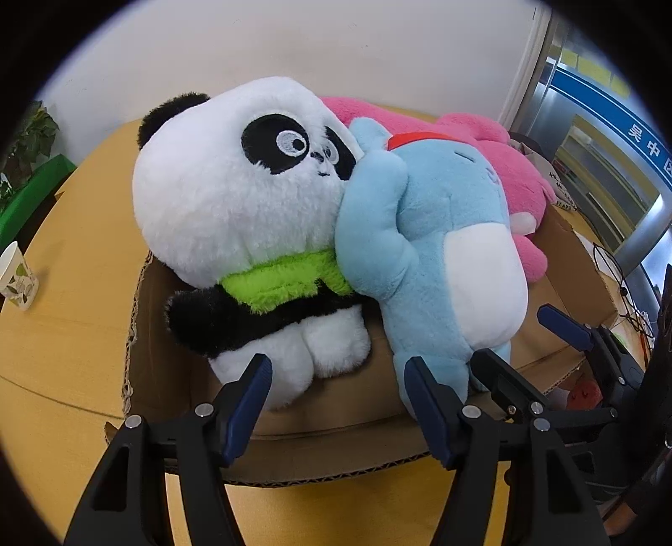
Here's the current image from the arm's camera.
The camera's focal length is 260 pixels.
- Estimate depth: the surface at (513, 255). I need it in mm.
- ~115 mm
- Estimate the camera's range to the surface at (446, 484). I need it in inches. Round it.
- ~6 in
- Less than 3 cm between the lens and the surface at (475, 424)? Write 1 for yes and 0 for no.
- 0
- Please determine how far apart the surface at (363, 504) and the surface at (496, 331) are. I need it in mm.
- ~144 mm
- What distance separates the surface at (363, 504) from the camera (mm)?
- ~133 mm
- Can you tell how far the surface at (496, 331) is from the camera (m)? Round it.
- ~0.11 m
